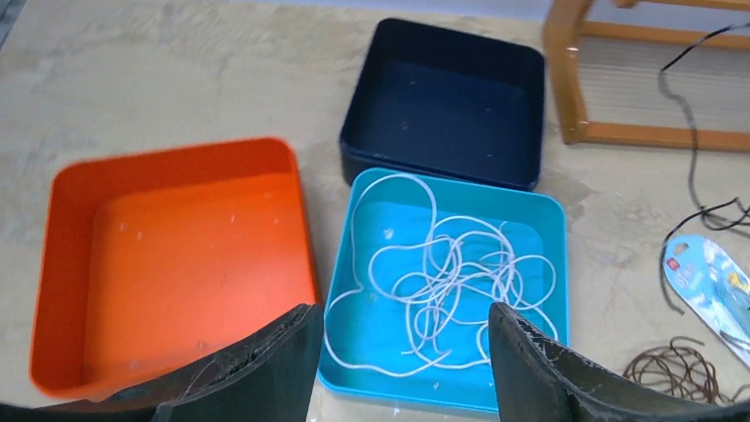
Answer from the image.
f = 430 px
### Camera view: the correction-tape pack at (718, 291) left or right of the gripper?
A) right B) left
A

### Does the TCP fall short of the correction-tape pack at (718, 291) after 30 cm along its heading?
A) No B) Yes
A

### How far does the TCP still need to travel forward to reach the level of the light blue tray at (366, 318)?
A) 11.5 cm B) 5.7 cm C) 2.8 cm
A

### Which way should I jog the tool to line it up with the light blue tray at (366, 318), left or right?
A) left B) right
A

